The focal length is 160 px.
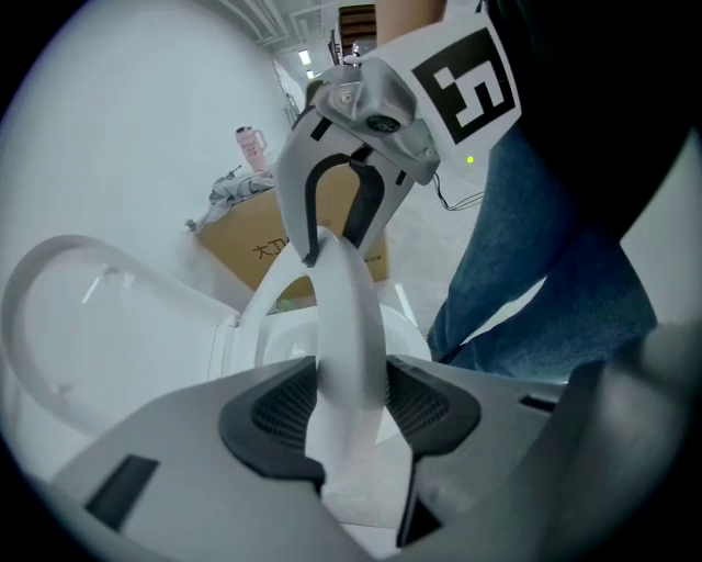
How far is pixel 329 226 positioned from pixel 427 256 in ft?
2.00

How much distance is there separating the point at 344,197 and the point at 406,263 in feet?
1.80

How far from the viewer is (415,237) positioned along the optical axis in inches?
39.32

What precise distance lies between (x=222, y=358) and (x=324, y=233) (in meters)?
0.43

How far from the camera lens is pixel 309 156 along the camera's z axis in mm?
82

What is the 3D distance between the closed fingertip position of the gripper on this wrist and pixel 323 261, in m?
0.07

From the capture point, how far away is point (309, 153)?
81mm

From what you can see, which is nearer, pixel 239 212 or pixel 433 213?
pixel 239 212

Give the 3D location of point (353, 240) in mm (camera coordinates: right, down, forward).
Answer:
(5, -32, 142)

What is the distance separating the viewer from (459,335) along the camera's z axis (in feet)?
1.59

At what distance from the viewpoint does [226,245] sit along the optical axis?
2.013ft

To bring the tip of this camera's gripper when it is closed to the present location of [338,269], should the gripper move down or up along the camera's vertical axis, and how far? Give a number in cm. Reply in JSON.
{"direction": "up", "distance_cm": 5.9}

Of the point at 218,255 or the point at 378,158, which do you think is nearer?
the point at 378,158

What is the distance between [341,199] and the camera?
523 mm

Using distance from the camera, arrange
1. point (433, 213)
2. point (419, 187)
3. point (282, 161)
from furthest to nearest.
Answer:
point (419, 187), point (433, 213), point (282, 161)

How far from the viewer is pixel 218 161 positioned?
0.68 meters

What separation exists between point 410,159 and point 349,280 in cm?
9.5

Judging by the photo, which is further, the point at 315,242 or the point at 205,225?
the point at 205,225

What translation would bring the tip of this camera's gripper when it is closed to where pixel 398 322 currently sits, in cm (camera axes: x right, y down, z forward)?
(10.9, 5.0, 25.9)

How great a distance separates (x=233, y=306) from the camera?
2.330ft

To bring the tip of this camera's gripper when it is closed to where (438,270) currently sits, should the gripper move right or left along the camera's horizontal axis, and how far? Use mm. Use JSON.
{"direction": "right", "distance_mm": 479}

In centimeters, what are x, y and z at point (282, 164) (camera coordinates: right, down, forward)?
(-3.8, -6.6, 8.1)

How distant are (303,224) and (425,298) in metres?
0.80

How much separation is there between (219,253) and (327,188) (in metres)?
0.57

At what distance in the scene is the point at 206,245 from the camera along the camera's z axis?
1.962ft

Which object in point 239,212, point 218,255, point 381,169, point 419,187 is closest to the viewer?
point 381,169

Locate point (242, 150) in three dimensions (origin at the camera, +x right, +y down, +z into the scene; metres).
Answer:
(-0.475, -0.571, 0.562)
